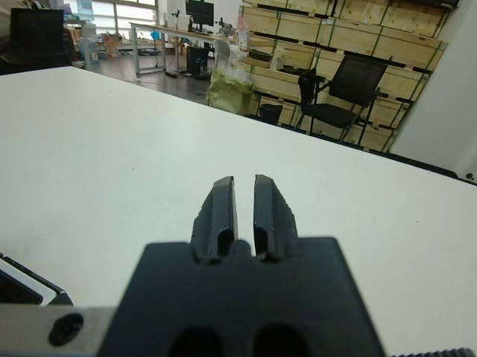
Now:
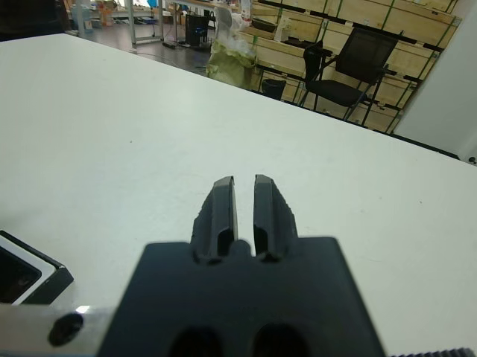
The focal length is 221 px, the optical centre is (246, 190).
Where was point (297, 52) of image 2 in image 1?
[292, 79]
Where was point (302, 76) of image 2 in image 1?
[298, 100]
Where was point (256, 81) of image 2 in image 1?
[254, 106]
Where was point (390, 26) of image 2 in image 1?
[379, 52]
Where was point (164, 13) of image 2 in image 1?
[166, 45]
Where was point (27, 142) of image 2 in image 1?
[33, 169]
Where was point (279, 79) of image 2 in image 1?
[276, 104]
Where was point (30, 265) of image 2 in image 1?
[32, 291]
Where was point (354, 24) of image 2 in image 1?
[345, 51]
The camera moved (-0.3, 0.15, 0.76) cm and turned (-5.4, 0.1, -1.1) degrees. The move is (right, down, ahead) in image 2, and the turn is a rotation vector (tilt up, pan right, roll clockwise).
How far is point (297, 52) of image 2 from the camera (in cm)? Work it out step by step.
Same point in image 1: (292, 79)
Lens distortion: small
With the camera's turn undone = (292, 79) rotated by (5.4, -0.1, 1.1) degrees = (297, 53)
Shift in y = 53 - 52 = 1 px, too small to triangulate
Depth by eye ~ 241.9 cm
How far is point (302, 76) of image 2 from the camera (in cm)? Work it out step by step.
Same point in image 1: (298, 100)
Lens distortion: small
With the camera's turn undone = (298, 100) rotated by (5.4, -0.1, 1.1) degrees = (302, 76)
Shift in x = 302 - 302 = 0 px, too small to triangulate
Depth by eye ~ 250.8 cm
